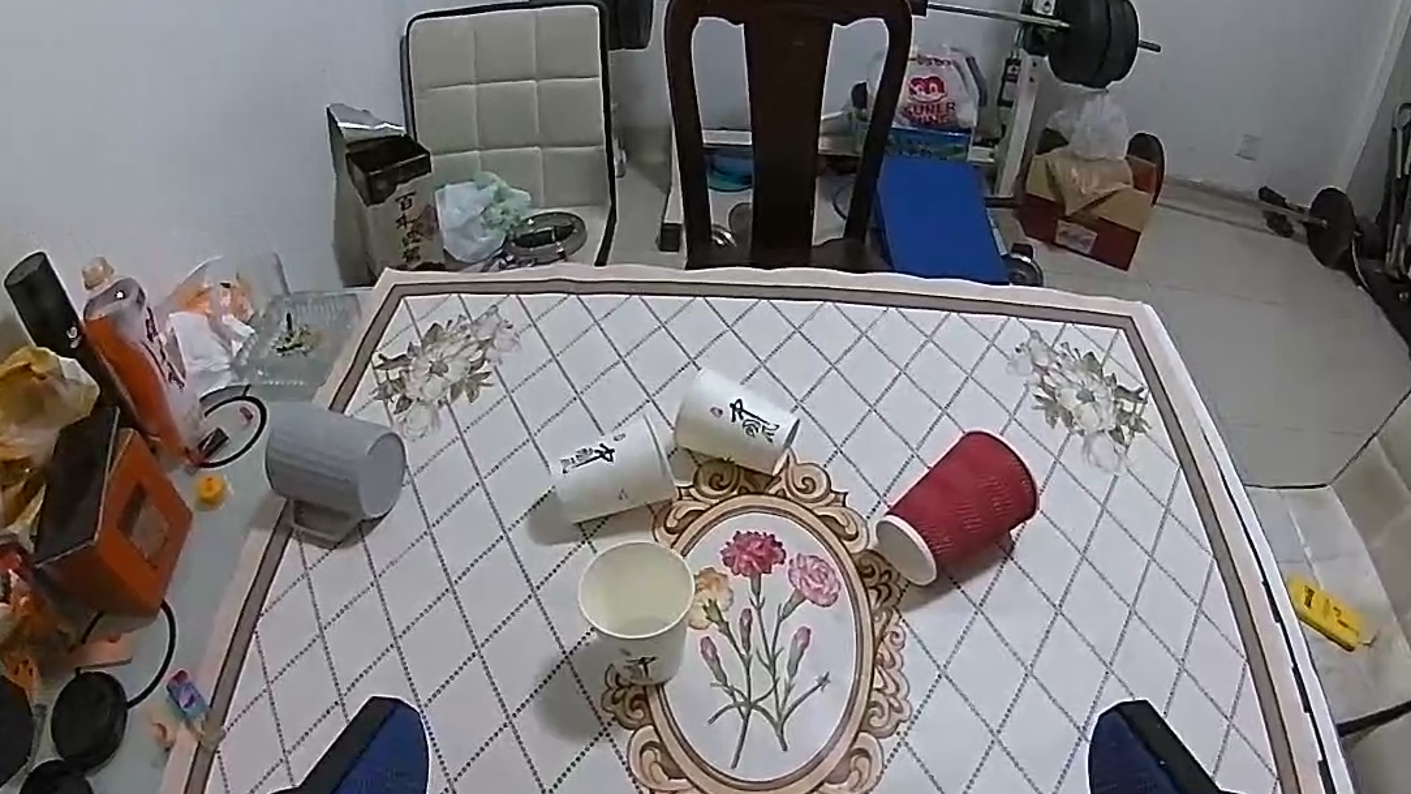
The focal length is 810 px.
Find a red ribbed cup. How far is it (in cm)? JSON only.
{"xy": [959, 503], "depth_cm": 57.8}
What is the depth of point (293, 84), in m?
0.961
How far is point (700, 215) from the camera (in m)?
1.426
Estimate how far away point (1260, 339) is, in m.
2.056
